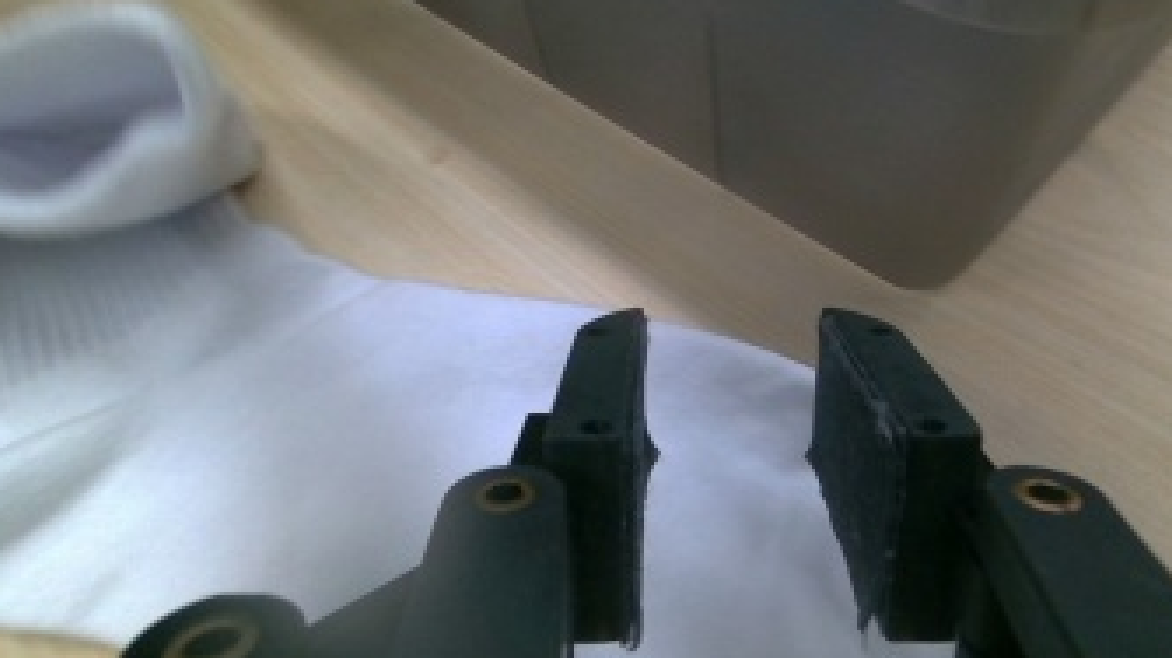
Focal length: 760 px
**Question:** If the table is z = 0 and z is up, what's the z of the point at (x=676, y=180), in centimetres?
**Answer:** 0.0

